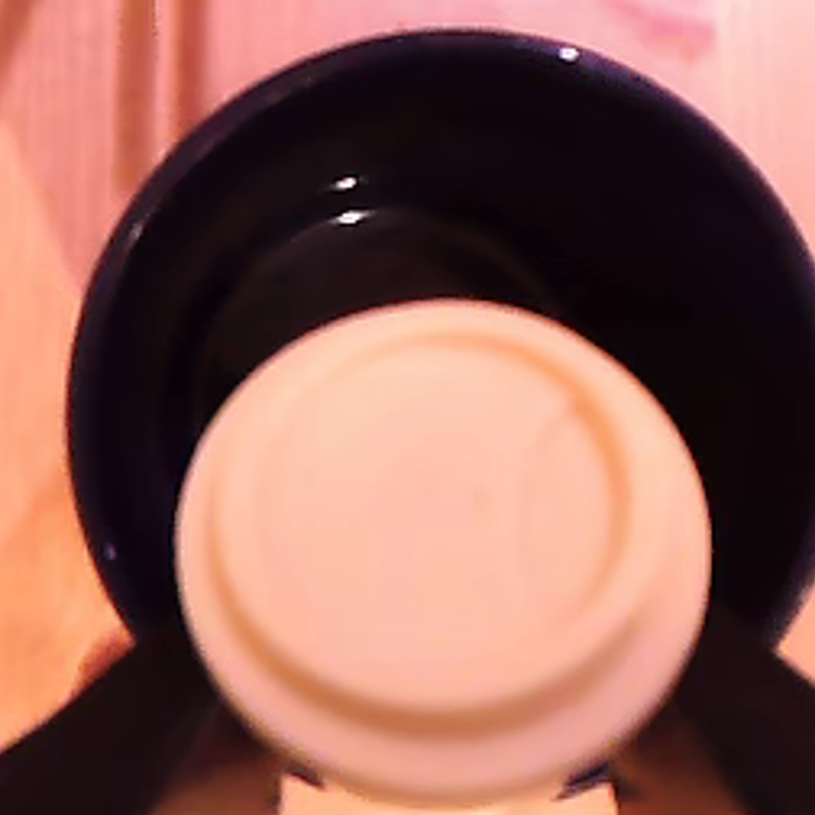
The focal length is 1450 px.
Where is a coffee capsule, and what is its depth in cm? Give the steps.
Pixel: (447, 548)
Edges: (176, 554), (709, 554)
Size in pixels = 709 - 176 = 533 px
Physical size ≈ 3.5 cm
Distance = focal length × physical size / size in pixels = 1450 × 3.5 / 533 = 9.5 cm
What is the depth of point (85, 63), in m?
0.25
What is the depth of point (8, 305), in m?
0.25
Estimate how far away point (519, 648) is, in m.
0.09
